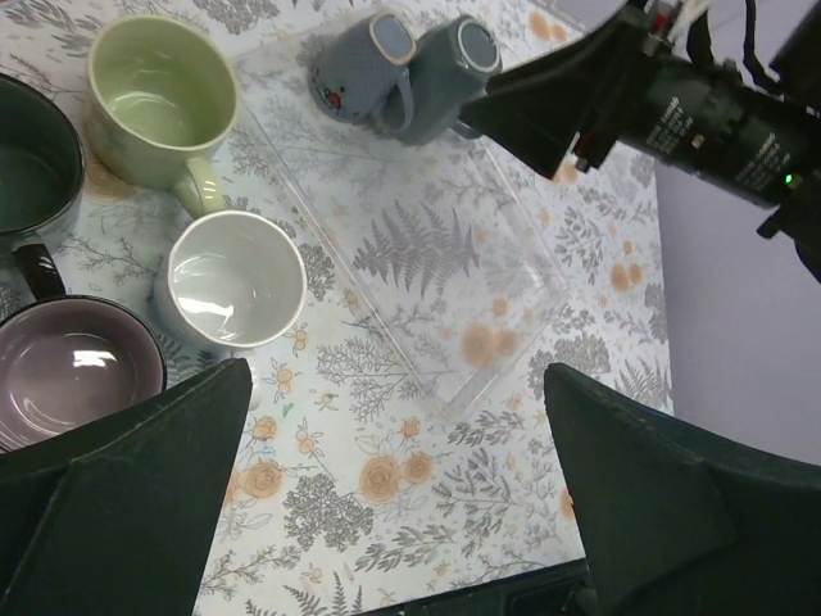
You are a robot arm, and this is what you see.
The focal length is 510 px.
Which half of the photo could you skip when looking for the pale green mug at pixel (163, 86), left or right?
Right.
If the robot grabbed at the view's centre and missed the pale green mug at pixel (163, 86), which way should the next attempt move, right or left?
Left.
